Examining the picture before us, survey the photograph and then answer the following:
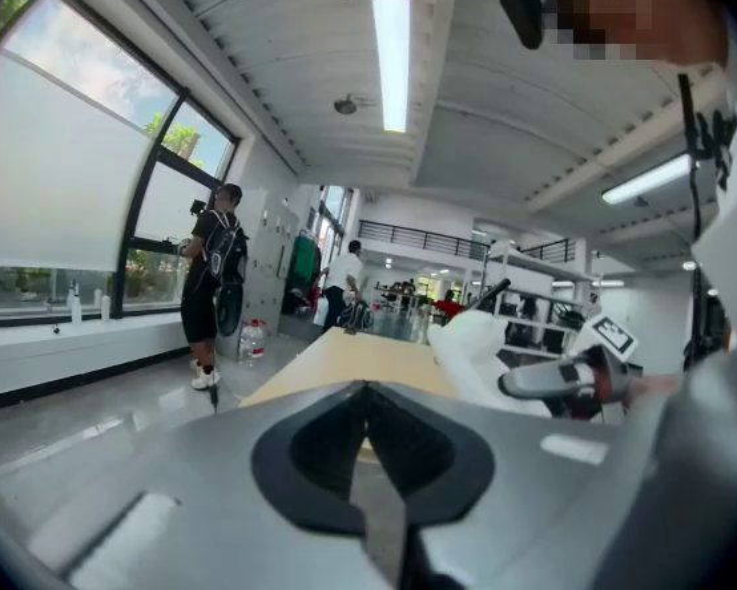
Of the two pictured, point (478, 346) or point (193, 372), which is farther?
point (193, 372)

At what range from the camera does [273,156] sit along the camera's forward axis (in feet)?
7.173

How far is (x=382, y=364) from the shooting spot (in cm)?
87.5

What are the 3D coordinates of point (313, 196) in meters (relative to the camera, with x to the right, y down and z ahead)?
(-1.101, -1.984, 3.645)

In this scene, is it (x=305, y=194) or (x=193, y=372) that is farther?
(x=305, y=194)

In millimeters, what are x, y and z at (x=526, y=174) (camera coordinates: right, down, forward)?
(2030, -1512, 1924)

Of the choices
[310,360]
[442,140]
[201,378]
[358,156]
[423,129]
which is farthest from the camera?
[358,156]

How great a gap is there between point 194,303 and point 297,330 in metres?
1.871

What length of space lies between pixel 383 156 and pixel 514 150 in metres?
1.618

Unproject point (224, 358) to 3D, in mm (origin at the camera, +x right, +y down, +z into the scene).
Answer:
(-1524, 688, 1801)

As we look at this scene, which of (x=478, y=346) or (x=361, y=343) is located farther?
(x=361, y=343)

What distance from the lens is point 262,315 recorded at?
86.26 inches

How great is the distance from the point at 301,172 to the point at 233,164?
4.137 feet

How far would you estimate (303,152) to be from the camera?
2479mm

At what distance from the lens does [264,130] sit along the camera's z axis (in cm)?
176.2

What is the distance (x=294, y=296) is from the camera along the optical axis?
340.5 centimetres

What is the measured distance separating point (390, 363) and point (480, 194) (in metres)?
2.982

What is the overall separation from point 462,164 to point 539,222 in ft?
5.671

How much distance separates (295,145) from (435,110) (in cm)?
194.2

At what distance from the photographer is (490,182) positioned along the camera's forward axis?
2.364m

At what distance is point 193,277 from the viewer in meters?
1.190

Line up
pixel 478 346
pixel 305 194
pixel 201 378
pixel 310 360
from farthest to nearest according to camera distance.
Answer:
pixel 305 194
pixel 201 378
pixel 310 360
pixel 478 346

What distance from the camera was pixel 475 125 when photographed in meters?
1.460
